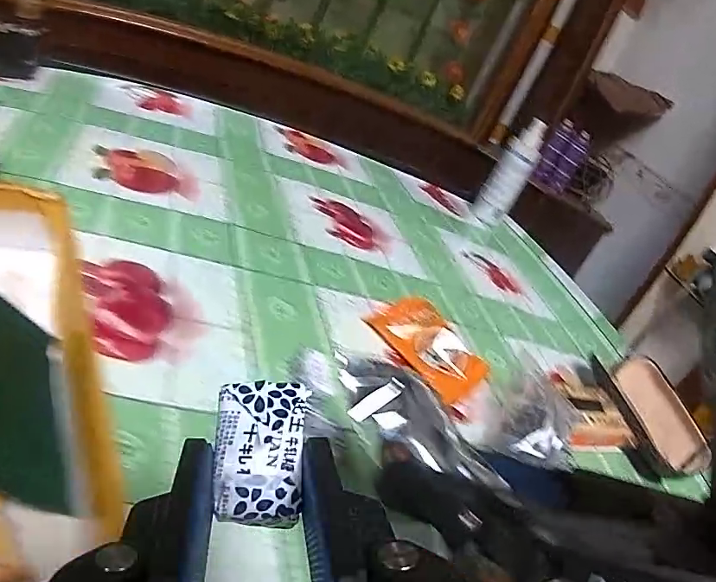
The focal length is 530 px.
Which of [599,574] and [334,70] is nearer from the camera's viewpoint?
[599,574]

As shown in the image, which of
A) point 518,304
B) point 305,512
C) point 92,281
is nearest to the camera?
point 305,512

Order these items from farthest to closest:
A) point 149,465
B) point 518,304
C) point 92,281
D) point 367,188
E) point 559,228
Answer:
point 559,228 → point 367,188 → point 518,304 → point 92,281 → point 149,465

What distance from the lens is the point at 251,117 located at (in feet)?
2.206

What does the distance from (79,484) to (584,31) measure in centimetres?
185.5

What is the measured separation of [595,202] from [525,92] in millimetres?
488

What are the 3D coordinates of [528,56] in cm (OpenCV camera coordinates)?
(55.2, -71.3, 147.2)

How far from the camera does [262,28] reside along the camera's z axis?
1241 millimetres

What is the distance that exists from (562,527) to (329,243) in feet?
1.196

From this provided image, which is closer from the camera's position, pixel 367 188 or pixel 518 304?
pixel 518 304

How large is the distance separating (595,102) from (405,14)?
2.429 feet

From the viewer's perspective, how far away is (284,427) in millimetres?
119

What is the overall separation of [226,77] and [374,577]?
4.348ft

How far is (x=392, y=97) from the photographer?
145.8 cm

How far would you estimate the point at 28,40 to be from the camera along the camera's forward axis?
45.5cm

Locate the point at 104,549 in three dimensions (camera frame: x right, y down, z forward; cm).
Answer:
(-4.0, 4.3, 7.2)

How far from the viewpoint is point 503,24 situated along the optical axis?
1.462 metres

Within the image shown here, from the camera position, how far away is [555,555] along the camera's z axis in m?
0.116

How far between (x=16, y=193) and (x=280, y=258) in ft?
0.684

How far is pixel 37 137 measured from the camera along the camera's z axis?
386 millimetres

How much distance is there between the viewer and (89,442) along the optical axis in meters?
0.170

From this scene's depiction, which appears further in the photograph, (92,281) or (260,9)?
(260,9)

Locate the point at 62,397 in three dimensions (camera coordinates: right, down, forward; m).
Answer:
(-0.127, 0.046, 0.202)
